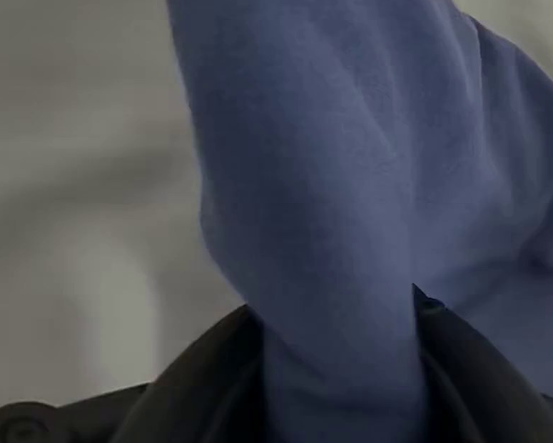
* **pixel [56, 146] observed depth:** 0.13 m
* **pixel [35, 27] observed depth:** 0.12 m
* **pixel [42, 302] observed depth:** 0.13 m
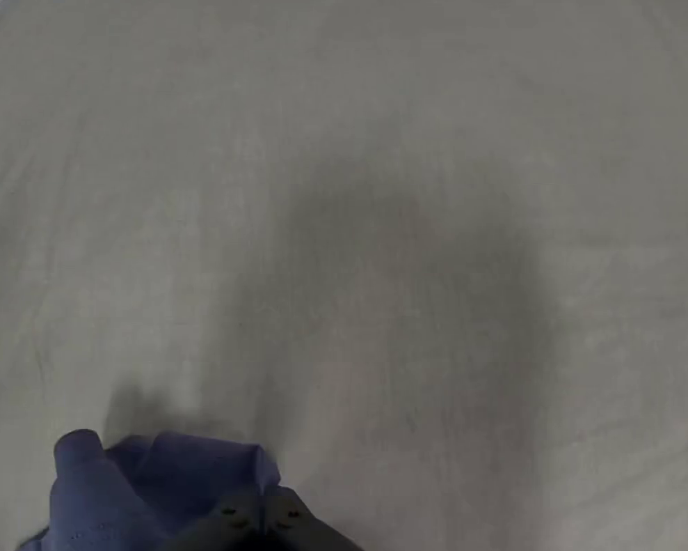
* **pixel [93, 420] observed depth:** 0.10 m
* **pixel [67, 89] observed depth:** 0.18 m
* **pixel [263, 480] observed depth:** 0.10 m
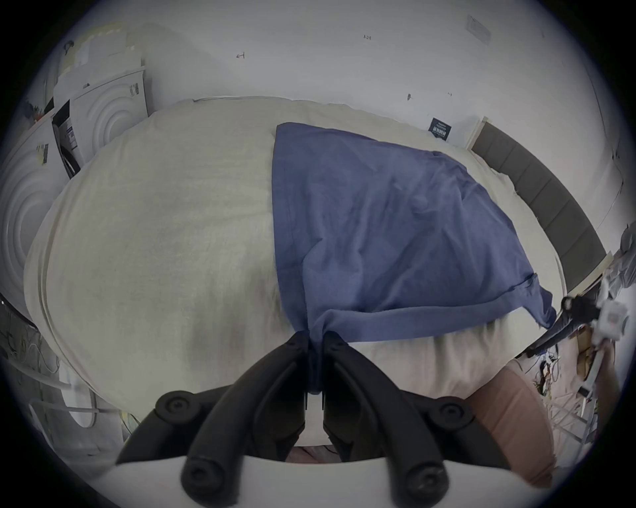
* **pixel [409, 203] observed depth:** 0.26 m
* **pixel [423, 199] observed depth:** 0.28 m
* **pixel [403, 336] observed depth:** 0.15 m
